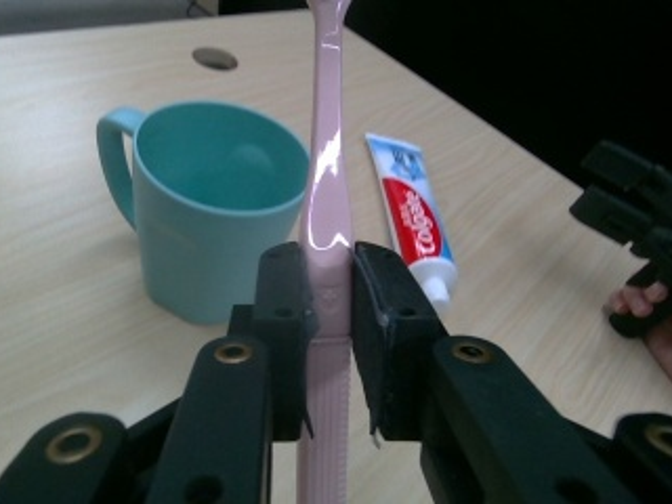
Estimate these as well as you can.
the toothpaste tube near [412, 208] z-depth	13.7in
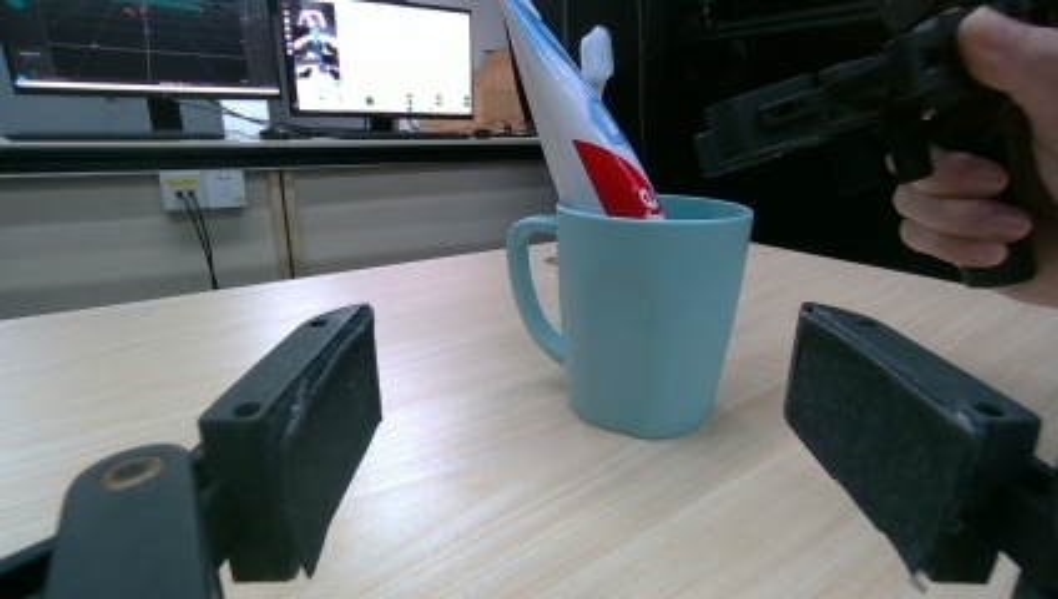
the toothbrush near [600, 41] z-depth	11.8in
